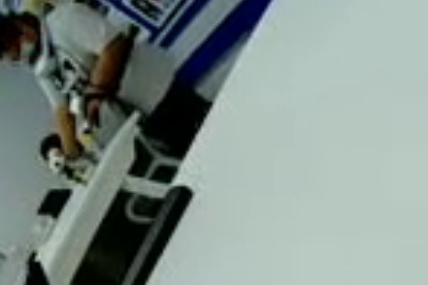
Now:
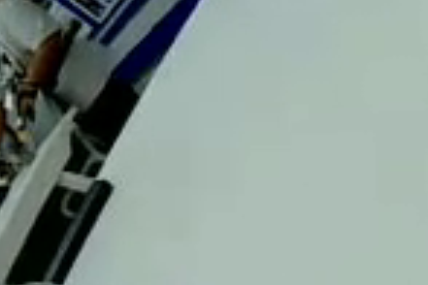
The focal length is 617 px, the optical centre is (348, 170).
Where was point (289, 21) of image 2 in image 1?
[371, 29]
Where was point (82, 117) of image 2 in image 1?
[146, 121]
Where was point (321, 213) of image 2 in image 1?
[427, 225]
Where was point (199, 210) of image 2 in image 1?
[291, 220]
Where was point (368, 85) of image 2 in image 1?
out of view
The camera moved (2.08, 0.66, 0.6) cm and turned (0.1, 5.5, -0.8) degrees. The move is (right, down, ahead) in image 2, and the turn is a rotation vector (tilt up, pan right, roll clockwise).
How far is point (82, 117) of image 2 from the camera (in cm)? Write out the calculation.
In image 1: (146, 121)
Lens distortion: too large to triangulate
Estimated depth ≈ 234.1 cm
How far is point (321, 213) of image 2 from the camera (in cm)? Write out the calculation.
In image 1: (427, 225)
Lens distortion: small
With the camera's turn undone = (427, 225) rotated by (-0.1, -5.5, 0.8) degrees = (367, 226)
Disparity in x = 367 - 321 = 46 px
Pixels from centre = 367 - 348 = 19 px
Depth = (focal length * move right - pixels from centre * move ahead) / disparity = (617 * 2.08 - 19 * 0.6) / 46 = (1283.36 - 11.4) / 46 = 1271.96 / 46 = 27.7 cm
